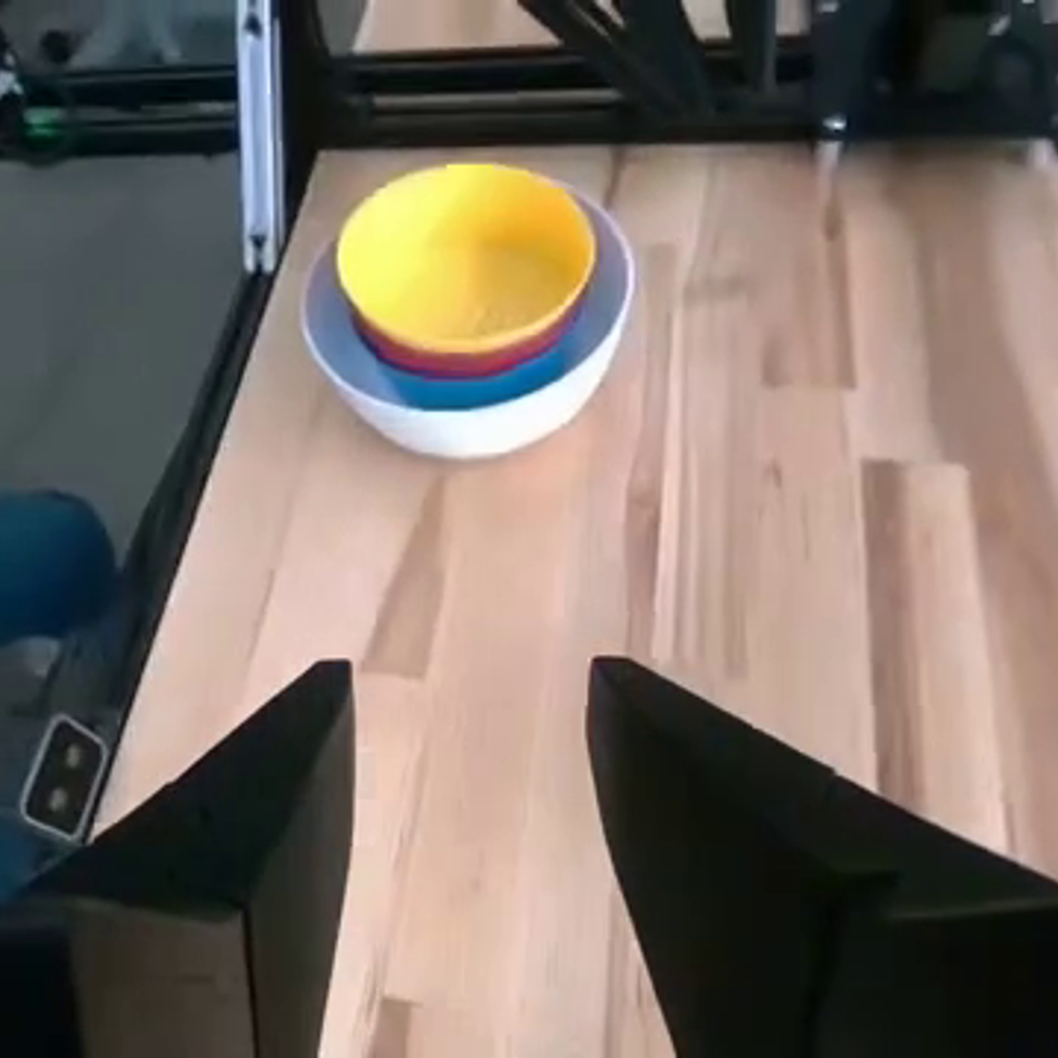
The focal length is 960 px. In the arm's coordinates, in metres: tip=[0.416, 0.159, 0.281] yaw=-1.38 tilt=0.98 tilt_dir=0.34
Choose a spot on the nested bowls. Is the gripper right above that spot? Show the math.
Nested bowls: pixel (462, 265)
Where the gripper would land: (596, 1032)
Gap right in the picture ≈ -0.024 m
Gap up in the picture ≈ 0.329 m
Picture right, in the arm's axes = (cos(yaw), sin(yaw)) = (cos(-1.38), sin(-1.38)) = (0.190, -0.982)
Picture up, in the arm's axes = (-sin(yaw), cos(yaw)) = (0.982, 0.190)
Move = gap right · picture right + gap up · picture up = -0.024 · (0.190, -0.982) + 0.329 · (0.982, 0.190) = (0.319, 0.086) m
Goal = tip + move = (0.416, 0.159) + (0.319, 0.086) = (0.735, 0.245) m
Distance to move = √(0.319² + 0.086²) = 0.330 m
Lined up (within 0.02 m)? 0.330 ≥ 0.02, so no
